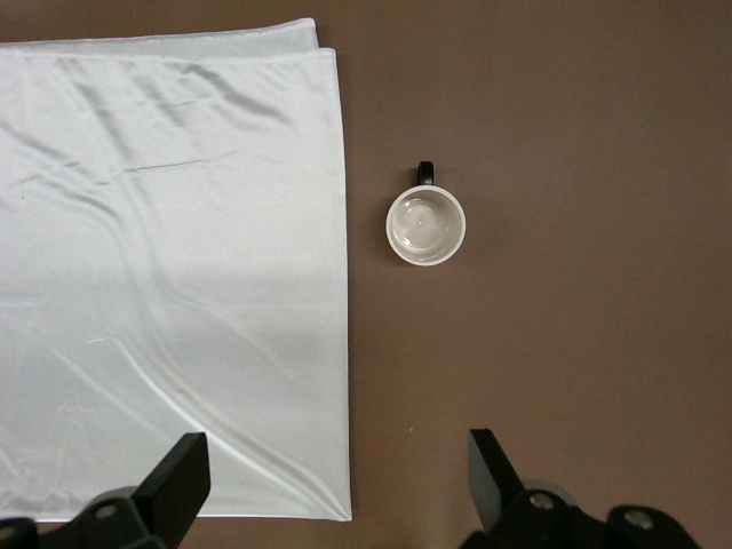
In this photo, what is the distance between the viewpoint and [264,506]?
0.678 metres

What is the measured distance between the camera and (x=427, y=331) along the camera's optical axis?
634mm

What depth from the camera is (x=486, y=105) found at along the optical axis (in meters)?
0.585

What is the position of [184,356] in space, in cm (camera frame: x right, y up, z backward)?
(-27.1, -11.8, -65.1)

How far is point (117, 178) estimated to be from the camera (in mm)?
615

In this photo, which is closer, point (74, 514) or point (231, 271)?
point (231, 271)

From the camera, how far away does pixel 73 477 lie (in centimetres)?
68.8

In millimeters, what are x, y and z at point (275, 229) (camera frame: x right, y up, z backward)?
(-131, 66, -619)

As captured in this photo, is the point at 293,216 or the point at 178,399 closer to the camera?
the point at 293,216

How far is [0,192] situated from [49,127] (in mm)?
120

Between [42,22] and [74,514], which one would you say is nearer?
[42,22]

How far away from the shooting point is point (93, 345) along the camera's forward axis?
654 mm

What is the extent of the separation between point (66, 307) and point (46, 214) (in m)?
0.136

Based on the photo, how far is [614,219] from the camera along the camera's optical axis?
0.599 m

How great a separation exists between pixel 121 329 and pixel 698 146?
0.842m

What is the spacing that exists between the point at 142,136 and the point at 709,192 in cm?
77.4

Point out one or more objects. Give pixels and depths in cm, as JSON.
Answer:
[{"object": "mug", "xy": [426, 225], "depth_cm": 60.9}, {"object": "cloth", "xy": [172, 275], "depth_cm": 63.3}]

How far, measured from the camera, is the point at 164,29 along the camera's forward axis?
1.918 ft
